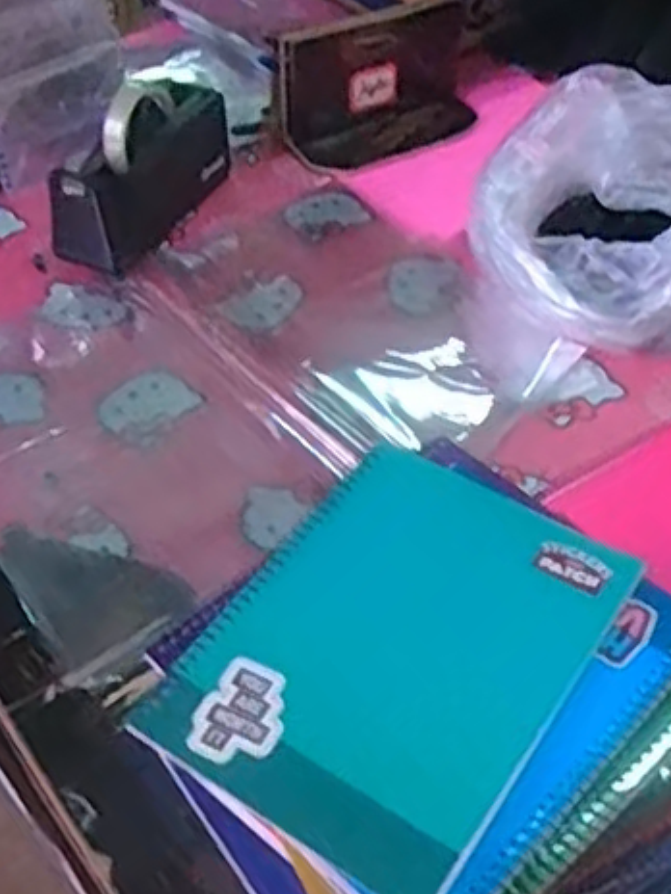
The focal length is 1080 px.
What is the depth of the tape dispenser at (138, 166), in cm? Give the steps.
Endpoints: (209, 87), (66, 261)
Actual size: about 21.3 cm
Apparent size = sqrt((209 - 66)^2 + (261 - 87)^2) = 225 px
Depth = focal length * actual size / apparent size = 1080 * 21.3 / 225 = 102.2 cm
